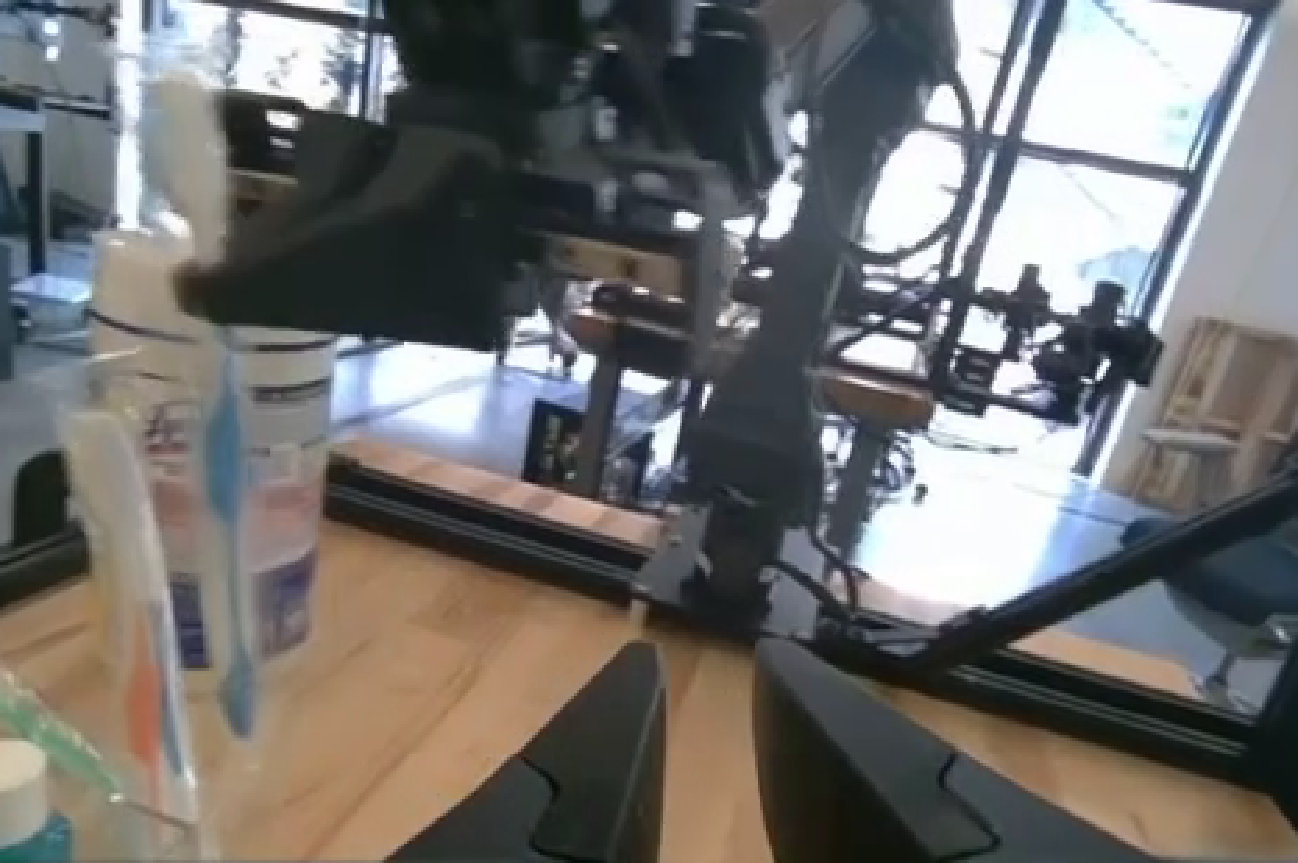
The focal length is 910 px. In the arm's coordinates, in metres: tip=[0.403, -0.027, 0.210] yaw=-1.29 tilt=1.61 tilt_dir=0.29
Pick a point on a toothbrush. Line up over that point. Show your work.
Toothbrush: pixel (98, 444)
Going straight down, the gripper lands: below the picture
Gap right in the picture ≈ -0.150 m
Gap up in the picture ≈ 0.134 m
Picture right, in the arm's axes = (cos(yaw), sin(yaw)) = (cos(-1.29), sin(-1.29)) = (0.277, -0.961)
Picture up, in the arm's axes = (-sin(yaw), cos(yaw)) = (0.961, 0.277)
Move = gap right · picture right + gap up · picture up = -0.150 · (0.277, -0.961) + 0.134 · (0.961, 0.277) = (0.087, 0.181) m
Target = tip + move = (0.403, -0.027) + (0.087, 0.181) = (0.490, 0.154) m
Length of the move = √(0.087² + 0.181²) = 0.201 m
Already lined up (within 0.02 m)? 0.201 ≥ 0.02, so no
